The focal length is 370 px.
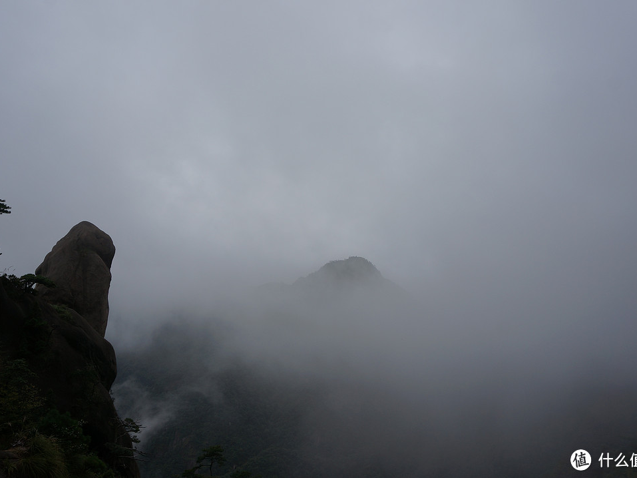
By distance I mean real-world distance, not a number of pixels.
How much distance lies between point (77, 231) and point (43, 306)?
49.6ft

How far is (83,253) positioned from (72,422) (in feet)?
73.7

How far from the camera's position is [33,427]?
15.9 metres

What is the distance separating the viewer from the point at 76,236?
39432mm

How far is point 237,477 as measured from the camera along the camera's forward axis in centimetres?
5826

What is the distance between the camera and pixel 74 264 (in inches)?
1446

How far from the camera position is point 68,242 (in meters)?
38.3

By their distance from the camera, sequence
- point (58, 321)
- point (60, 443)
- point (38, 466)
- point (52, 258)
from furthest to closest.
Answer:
point (52, 258)
point (58, 321)
point (60, 443)
point (38, 466)

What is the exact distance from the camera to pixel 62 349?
27.3 meters

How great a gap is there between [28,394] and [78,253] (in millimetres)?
21865

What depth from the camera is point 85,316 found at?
120 feet

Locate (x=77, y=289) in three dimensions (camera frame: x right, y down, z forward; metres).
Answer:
(-23.28, 4.93, 36.08)

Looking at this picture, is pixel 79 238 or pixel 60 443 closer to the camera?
pixel 60 443

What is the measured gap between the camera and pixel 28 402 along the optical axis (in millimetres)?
18251

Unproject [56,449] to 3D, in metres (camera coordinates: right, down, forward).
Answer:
(-10.28, 8.26, 14.68)

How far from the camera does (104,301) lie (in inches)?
1533

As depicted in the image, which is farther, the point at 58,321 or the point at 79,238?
the point at 79,238

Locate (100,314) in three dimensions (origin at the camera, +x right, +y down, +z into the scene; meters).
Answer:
(-22.27, 7.72, 38.07)

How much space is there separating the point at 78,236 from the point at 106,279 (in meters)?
5.65

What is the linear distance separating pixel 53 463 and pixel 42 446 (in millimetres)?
805

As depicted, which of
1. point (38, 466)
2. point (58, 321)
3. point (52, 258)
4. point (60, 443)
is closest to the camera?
point (38, 466)

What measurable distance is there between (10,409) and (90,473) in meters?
4.47
